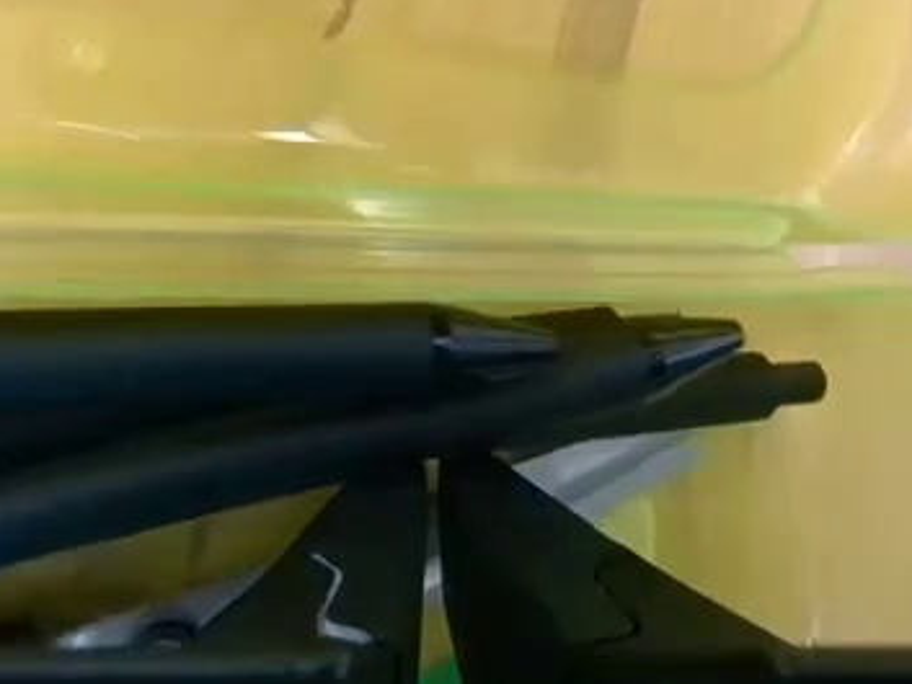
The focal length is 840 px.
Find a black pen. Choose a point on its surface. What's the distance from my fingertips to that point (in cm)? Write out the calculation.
Where the fingertips would meet: pixel (431, 473), depth ~ 11.0 cm
Black pen: pixel (210, 357), depth ~ 9.3 cm
Forward = object depth - fingertip depth = 9.3 - 11.0 = -1.7 cm
Right of the fingertips ~ -2.6 cm
Down from the fingertips ~ -1.6 cm
Distance = sqrt(forward**2 + right**2 + down**2) = sqrt((-1.7)**2 + (-2.6)**2 + (-1.6)**2) = 3.5 cm
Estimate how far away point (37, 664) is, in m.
0.035
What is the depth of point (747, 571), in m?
0.126
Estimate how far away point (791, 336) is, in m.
0.130
